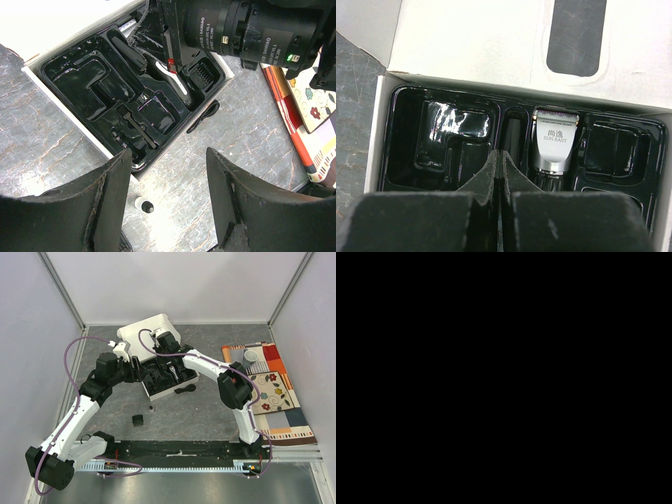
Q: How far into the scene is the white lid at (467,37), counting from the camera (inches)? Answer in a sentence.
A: From where the picture was taken, the white lid at (467,37) is about 7.2 in away.
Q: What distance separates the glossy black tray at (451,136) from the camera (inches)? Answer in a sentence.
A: The glossy black tray at (451,136) lies at roughly 9.3 in from the camera.
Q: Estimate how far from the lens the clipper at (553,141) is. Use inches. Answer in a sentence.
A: The camera depth at the clipper at (553,141) is 7.7 in.
